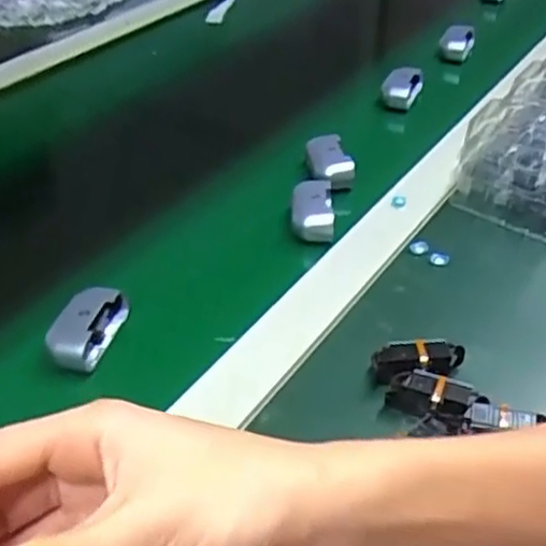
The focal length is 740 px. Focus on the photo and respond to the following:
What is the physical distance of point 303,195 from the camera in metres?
0.56

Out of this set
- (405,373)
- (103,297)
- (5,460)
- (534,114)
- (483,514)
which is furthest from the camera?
(534,114)

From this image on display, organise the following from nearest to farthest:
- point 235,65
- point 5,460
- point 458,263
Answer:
point 5,460 → point 458,263 → point 235,65

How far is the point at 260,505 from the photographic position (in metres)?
0.24

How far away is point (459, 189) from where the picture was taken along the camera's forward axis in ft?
1.90

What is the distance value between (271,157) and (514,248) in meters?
0.24

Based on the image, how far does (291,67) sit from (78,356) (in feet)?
3.05

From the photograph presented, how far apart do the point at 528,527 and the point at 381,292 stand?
8.77 inches

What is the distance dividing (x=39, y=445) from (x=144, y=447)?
3.5cm

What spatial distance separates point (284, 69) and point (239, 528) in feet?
3.56

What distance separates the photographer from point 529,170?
54.0cm

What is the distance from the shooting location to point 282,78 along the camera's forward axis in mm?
1222

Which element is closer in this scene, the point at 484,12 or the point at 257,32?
the point at 484,12

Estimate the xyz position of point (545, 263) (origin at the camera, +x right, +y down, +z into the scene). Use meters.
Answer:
(0.196, -0.007, 0.517)

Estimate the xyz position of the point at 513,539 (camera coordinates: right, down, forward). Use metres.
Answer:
(0.097, 0.107, 0.286)

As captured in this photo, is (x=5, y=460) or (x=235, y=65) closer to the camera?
(x=5, y=460)

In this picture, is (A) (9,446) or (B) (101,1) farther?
(B) (101,1)

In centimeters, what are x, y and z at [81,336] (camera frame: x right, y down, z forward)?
(-11.1, 3.8, 43.8)

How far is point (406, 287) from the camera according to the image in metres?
0.50

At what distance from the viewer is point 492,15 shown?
38.17 inches

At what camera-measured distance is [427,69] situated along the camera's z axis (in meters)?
0.82

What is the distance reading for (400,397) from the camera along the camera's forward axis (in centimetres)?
40.7

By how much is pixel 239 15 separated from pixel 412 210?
0.55 m
